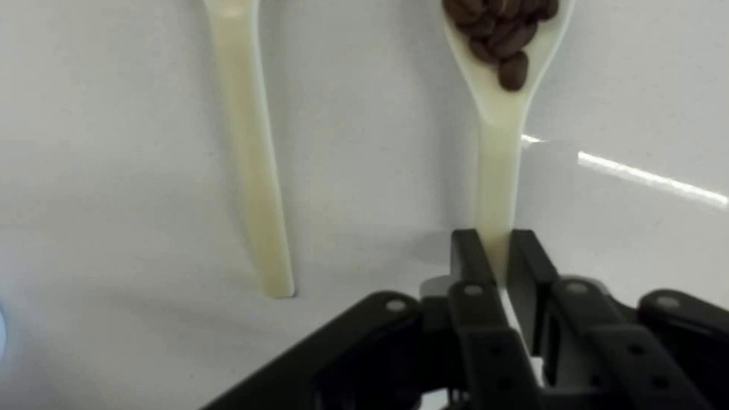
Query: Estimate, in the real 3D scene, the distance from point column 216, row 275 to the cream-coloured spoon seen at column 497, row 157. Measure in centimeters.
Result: 10.1 cm.
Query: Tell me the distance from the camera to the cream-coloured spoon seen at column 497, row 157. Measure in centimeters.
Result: 16.1 cm.
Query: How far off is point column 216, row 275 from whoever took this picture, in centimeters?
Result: 18.9 cm.
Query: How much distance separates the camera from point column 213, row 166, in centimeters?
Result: 17.6 cm.
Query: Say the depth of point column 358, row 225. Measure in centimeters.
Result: 18.1 cm.
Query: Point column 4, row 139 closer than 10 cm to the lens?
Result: No.
